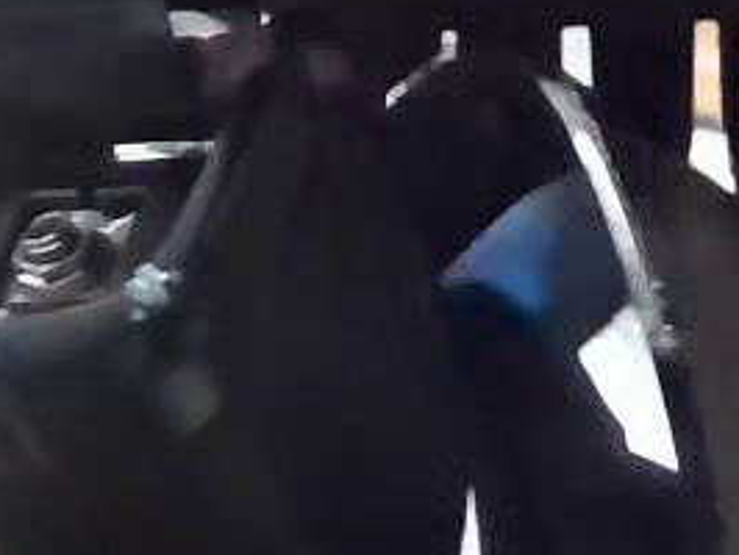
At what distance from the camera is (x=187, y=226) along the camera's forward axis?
64mm

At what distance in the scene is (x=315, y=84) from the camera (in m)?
0.074

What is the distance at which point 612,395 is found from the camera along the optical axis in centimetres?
7.6

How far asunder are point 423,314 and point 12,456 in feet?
0.113

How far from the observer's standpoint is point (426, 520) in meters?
0.083

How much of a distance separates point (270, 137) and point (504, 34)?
2.5 cm

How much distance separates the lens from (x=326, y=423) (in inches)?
2.92

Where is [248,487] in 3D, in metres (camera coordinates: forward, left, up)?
(0.071, 0.009, -0.016)

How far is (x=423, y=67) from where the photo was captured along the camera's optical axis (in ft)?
0.281

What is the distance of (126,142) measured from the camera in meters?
0.074

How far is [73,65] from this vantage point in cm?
7.1

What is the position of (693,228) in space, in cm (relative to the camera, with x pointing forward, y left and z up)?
(7.7, -3.1, 0.4)

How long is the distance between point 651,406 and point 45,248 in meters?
0.051

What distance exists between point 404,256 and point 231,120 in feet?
0.069

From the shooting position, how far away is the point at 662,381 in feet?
0.227

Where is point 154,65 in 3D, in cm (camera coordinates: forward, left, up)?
(7.0, 1.7, 1.7)

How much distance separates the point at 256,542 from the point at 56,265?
2.7 centimetres

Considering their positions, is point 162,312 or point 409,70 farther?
point 409,70

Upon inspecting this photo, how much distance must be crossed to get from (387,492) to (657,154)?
41 millimetres
